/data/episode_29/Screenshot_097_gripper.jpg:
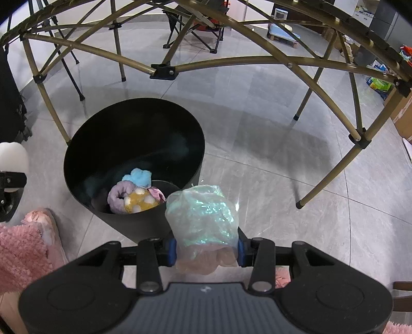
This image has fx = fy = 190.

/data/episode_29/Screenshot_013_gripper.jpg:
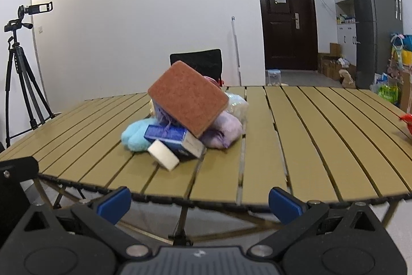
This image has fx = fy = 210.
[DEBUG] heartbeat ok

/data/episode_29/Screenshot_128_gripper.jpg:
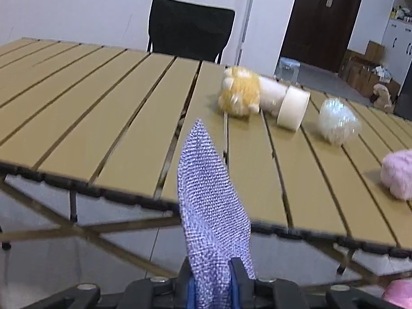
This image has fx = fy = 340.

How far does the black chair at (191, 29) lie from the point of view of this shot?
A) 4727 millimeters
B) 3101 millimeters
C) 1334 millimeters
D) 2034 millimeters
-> C
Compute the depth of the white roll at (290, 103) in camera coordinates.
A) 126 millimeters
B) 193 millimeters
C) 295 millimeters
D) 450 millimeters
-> D
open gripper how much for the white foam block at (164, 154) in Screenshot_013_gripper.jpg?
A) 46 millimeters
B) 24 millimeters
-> B
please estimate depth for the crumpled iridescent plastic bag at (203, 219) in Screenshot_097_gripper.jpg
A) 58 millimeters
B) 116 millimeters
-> B
